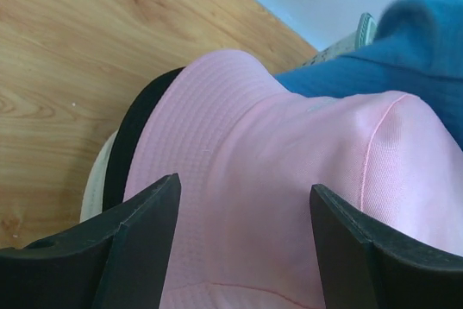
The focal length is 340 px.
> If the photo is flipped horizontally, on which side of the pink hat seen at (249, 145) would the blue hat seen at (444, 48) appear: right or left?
left
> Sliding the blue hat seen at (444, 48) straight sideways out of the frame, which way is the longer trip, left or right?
left
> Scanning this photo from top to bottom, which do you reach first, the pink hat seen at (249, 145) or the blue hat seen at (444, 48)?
the blue hat
